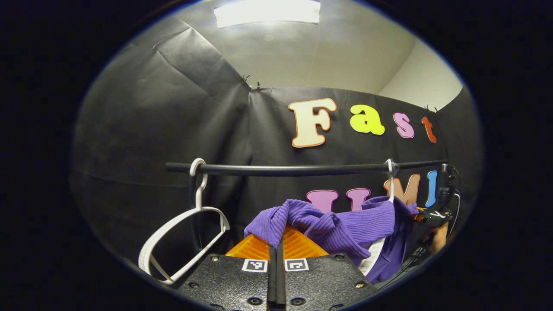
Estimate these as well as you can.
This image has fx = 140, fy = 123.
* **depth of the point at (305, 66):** 1.604 m
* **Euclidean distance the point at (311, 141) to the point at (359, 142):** 0.257 m
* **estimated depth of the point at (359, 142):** 0.607 m
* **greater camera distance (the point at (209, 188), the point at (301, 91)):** The point at (301, 91)
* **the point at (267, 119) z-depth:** 0.741 m
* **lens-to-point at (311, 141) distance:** 0.649 m
